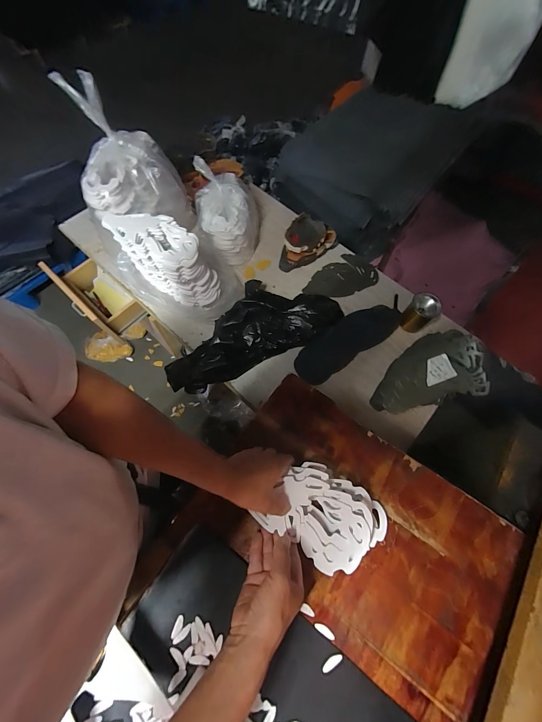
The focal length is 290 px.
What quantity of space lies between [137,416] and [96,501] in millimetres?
96

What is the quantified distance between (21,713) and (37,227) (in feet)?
6.409

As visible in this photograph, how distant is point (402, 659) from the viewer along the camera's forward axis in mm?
429

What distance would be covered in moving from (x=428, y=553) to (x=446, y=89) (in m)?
0.643

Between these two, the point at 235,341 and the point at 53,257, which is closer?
the point at 235,341

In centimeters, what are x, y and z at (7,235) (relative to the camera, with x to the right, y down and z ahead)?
(-138.7, -66.2, 151.6)

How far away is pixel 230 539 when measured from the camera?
0.471m

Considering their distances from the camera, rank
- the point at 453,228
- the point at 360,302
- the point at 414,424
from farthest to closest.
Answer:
1. the point at 453,228
2. the point at 360,302
3. the point at 414,424

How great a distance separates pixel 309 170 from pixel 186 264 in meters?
1.012

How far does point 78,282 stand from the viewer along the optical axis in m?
1.005

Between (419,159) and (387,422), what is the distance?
47.36 inches

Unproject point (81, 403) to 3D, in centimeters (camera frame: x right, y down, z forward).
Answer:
(-20.6, 4.7, 31.3)

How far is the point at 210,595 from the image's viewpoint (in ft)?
1.453

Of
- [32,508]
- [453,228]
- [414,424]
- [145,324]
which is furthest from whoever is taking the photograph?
[453,228]

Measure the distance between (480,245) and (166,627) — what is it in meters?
1.932

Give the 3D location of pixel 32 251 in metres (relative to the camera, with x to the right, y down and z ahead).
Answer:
(-1.213, -0.559, 1.464)

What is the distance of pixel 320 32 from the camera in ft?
0.828

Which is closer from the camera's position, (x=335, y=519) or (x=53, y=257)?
(x=335, y=519)

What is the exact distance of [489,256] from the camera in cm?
150.7

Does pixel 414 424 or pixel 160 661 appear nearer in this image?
pixel 160 661

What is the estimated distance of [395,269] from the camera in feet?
4.980

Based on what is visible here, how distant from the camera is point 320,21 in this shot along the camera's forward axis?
9.63 inches

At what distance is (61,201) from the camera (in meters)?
1.584
